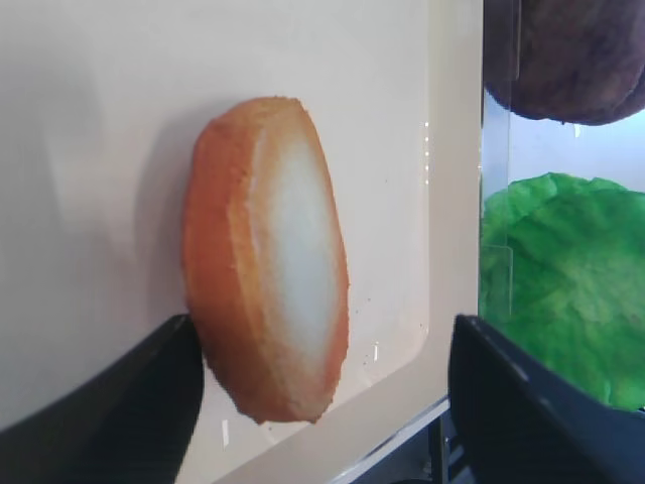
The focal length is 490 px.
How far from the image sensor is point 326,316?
0.133 metres

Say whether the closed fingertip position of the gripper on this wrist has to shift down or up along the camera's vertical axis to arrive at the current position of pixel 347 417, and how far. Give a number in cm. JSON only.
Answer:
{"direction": "down", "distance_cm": 6.1}

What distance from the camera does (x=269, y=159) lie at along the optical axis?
0.119 metres

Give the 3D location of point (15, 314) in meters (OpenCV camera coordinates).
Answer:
(-0.081, 0.025, 0.131)

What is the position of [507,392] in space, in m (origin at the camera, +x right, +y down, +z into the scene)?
(0.033, 0.031, 0.089)

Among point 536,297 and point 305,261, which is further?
point 536,297

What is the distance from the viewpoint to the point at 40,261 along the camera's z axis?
134 millimetres

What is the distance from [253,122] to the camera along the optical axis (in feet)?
0.393

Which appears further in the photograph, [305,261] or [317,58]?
[317,58]

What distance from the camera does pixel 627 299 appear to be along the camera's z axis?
254 millimetres

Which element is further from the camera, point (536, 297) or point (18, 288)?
point (536, 297)

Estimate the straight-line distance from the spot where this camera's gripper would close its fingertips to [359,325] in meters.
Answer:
0.112

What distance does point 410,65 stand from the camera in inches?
9.08

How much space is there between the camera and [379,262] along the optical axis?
23.5 cm

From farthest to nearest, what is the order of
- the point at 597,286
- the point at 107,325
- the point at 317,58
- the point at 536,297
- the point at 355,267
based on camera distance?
the point at 536,297
the point at 597,286
the point at 355,267
the point at 317,58
the point at 107,325

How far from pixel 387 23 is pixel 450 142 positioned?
6.6cm

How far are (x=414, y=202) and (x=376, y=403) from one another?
0.325 ft

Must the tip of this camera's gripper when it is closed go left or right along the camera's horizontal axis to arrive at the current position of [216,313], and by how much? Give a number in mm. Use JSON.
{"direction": "left", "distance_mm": 25}

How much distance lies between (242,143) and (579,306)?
0.750 ft

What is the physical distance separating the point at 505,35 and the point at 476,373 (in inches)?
7.67

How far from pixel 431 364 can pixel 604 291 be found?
0.097 m

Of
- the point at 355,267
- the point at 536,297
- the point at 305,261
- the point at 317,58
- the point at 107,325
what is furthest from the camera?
the point at 536,297

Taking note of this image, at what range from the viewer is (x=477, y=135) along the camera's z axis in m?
0.239

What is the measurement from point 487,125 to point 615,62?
6.0 cm

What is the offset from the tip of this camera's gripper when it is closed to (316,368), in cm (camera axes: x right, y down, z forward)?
(-0.3, 1.0, 0.6)

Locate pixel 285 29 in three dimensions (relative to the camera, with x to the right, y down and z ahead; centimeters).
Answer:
(-1.4, -6.9, 18.0)

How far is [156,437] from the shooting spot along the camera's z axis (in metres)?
0.093
